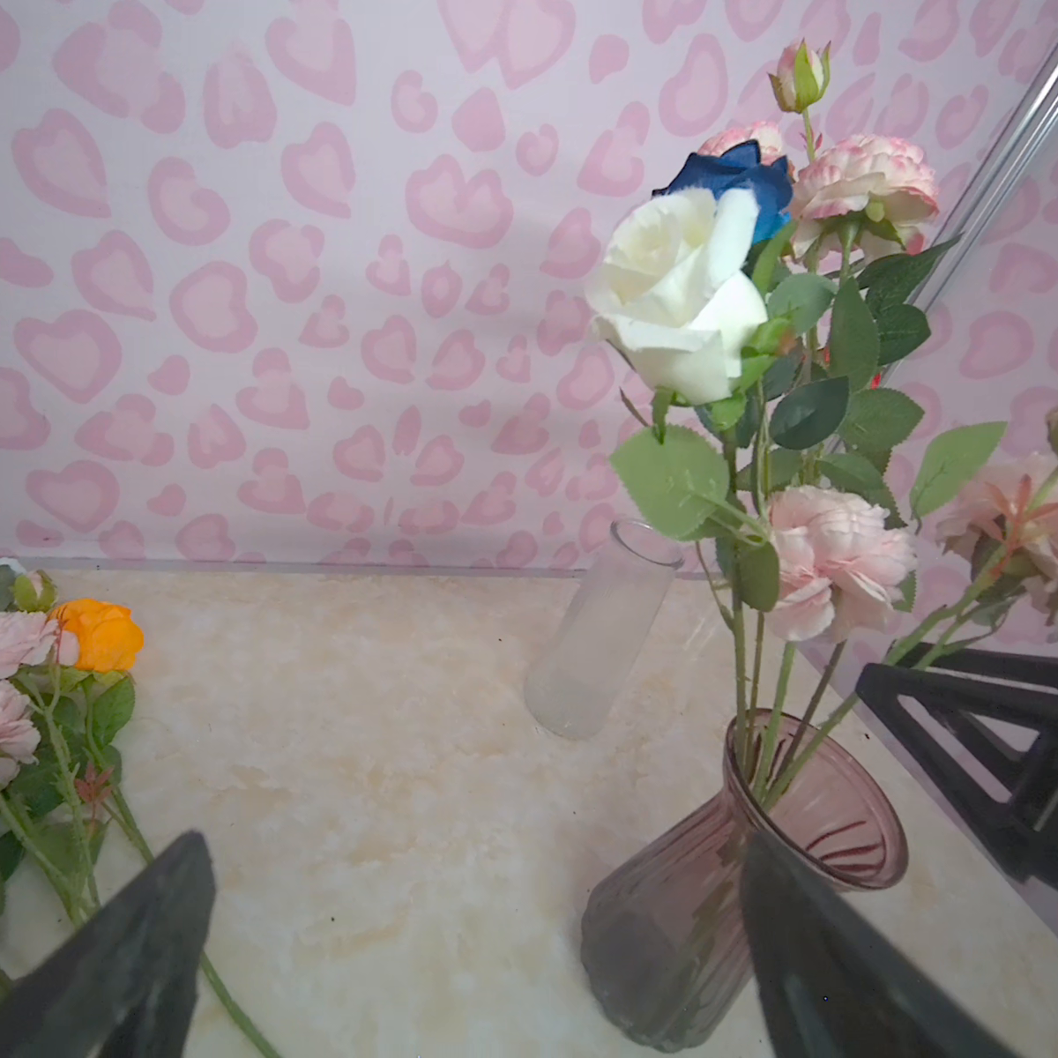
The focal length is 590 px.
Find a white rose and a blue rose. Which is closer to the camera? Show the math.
White rose: pixel (672, 295), depth ~ 16.8 cm
Blue rose: pixel (736, 170), depth ~ 27.2 cm
Compare the depths: 16.8 < 27.2
Closer to the camera: white rose
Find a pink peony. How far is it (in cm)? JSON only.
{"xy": [848, 560], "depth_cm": 24.8}
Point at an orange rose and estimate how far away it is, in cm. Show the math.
Position in the image: (108, 633)
Opposite edges: (88, 598), (117, 670)
Span in the image = sqrt((117 - 88)**2 + (670 - 598)**2) = 78 px
Physical span ~ 5.8 cm
Distance = focal length * physical span / span in the image = 590 * 5.8 / 78 = 43.9 cm
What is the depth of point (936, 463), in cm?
33.5
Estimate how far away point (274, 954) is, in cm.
37.0
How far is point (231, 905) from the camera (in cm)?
38.4
